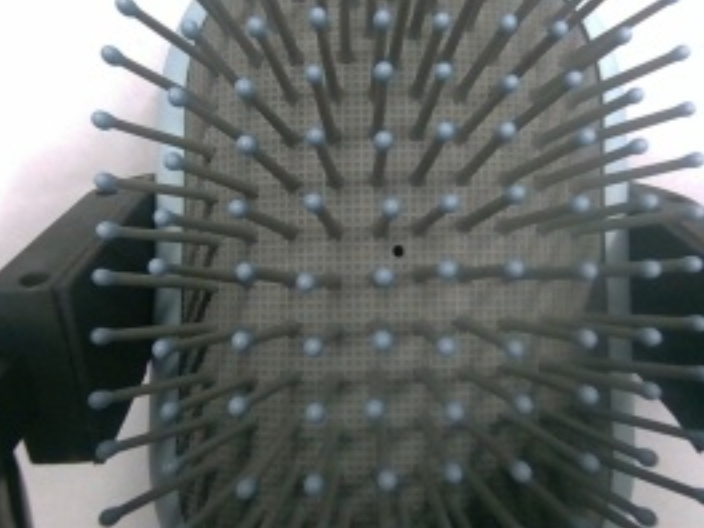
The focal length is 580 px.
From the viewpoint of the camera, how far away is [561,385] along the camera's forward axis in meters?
0.084

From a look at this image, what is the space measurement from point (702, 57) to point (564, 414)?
76 mm

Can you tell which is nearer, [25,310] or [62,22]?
[25,310]

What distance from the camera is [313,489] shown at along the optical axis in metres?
0.087

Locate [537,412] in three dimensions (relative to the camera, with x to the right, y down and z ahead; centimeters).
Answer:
(2.9, 2.3, 9.0)

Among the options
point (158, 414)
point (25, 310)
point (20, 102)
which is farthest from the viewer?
point (20, 102)

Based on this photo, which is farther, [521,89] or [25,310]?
[521,89]

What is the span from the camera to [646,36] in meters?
0.112

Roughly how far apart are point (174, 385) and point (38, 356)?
21mm

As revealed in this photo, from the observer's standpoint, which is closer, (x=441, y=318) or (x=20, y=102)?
(x=441, y=318)

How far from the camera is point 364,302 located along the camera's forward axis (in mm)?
91

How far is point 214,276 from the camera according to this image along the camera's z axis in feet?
0.276

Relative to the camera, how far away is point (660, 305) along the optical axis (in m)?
0.087

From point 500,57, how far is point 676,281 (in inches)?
1.73

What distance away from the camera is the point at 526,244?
0.093m

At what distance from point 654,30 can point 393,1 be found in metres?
0.058

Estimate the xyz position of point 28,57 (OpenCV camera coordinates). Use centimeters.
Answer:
(-6.3, -4.0, 11.1)

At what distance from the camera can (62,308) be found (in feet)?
0.227

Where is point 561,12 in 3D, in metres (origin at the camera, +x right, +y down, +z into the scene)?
(0.034, -0.041, 0.092)

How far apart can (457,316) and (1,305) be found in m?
0.062

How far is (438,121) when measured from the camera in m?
0.092

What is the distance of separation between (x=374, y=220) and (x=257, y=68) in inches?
1.24

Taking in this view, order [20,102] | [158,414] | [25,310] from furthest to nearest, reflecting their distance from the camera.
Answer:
[20,102] → [158,414] → [25,310]
